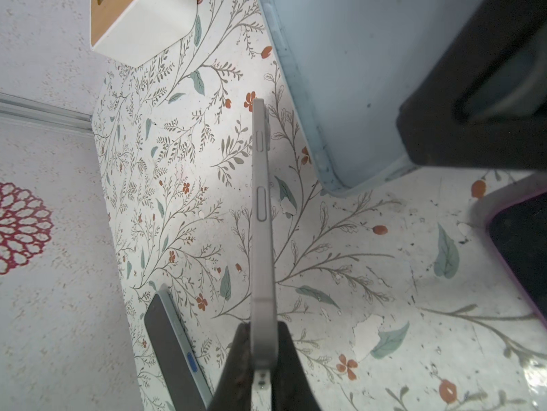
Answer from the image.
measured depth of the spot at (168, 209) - 12.0 inches.
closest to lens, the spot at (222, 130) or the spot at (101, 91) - The spot at (222, 130).
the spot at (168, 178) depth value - 12.0 inches.
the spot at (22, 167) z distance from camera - 17.8 inches.
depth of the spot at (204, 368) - 10.3 inches.
